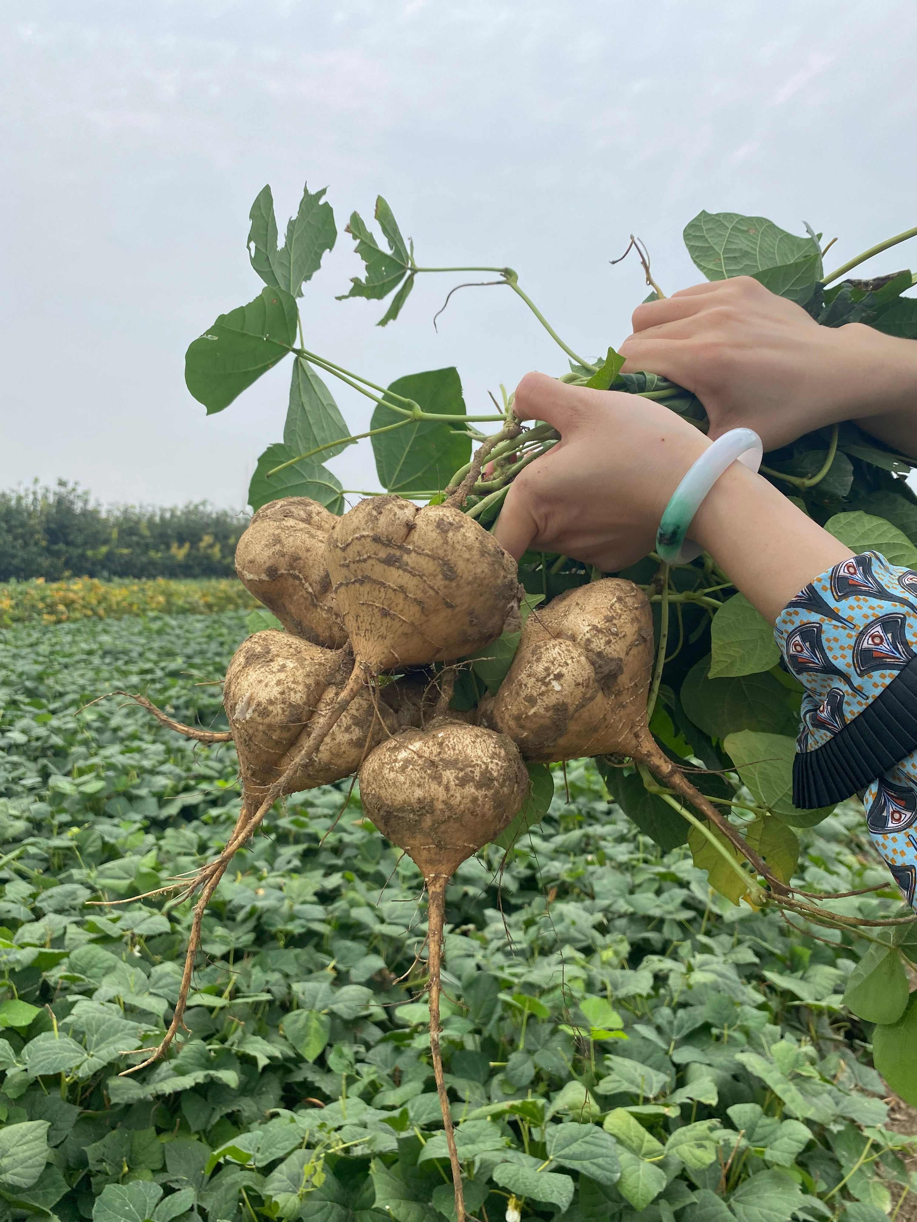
From the camera, how far is the point at (544, 573) (cm)? Round it. Don't use digits.
=> Sixty-four centimetres
does the camera sit more than 100 centimetres from the jicama root near (594, 691)
=> No
I'd like to know the distance between the point at (609, 414) and the green and white bangle near (700, 489). Give it in cm. Round it. Don't use digits.
=> Six centimetres
